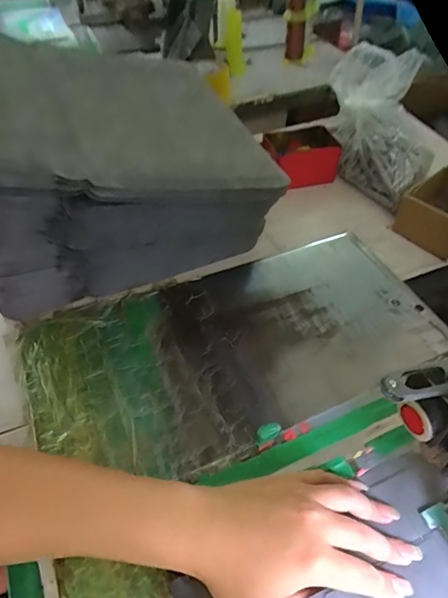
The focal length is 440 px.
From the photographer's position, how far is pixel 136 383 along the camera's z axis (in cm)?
46.1

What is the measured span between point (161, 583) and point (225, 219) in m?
0.363

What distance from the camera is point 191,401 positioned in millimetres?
446

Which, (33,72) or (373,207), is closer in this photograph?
(33,72)

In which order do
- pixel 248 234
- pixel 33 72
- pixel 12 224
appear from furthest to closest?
1. pixel 248 234
2. pixel 33 72
3. pixel 12 224

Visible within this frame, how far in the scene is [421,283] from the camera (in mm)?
573

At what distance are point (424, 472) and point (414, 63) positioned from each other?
0.614 m

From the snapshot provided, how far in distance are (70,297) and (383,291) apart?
38.8 cm

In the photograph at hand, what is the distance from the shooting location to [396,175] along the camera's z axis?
2.129 feet

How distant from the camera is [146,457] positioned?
0.403m

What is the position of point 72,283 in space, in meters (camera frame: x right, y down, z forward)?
(-0.182, -0.018, 0.531)

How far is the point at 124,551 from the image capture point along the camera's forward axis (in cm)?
31.2

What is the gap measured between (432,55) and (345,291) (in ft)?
5.717

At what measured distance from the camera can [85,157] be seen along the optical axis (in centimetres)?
68.1

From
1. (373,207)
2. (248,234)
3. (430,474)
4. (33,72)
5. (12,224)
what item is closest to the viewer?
(430,474)

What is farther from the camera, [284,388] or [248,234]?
[248,234]

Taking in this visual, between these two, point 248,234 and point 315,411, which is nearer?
point 315,411

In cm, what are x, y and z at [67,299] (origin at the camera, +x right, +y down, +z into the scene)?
(-19.4, 0.0, 55.0)

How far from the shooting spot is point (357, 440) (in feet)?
1.361

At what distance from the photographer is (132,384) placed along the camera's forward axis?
0.461 m

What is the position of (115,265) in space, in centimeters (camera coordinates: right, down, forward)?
(-13.0, -3.9, 52.7)

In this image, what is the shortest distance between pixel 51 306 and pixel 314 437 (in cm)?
34.9

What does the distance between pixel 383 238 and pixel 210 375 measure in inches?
13.46
